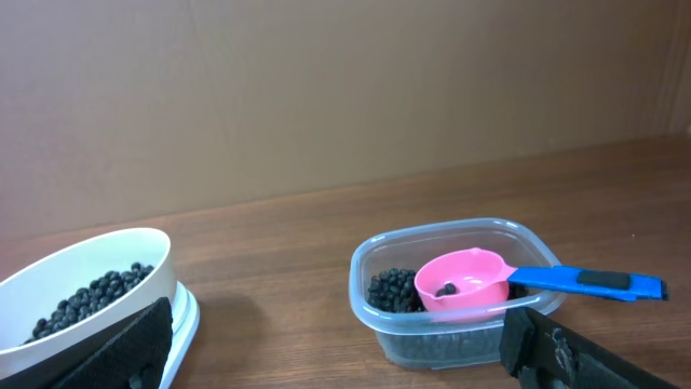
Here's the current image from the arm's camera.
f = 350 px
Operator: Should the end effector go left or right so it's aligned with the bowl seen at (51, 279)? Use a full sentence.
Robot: The side of the gripper that the bowl seen at (51, 279) is on is the left.
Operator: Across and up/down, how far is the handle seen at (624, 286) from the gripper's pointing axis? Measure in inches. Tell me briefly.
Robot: Move the gripper 6.6 inches right and 2.6 inches down.
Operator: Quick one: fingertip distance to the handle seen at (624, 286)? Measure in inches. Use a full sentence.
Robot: The handle seen at (624, 286) lies roughly 8.0 inches from the fingertips.
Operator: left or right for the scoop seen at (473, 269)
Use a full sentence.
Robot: From the hand's current position, the scoop seen at (473, 269) is to the right.
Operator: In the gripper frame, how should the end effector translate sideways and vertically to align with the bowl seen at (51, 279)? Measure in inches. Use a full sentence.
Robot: It's 11.9 inches left and 6.2 inches down in the gripper's frame.
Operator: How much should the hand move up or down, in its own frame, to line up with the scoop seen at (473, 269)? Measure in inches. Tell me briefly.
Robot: Go 4.7 inches down.
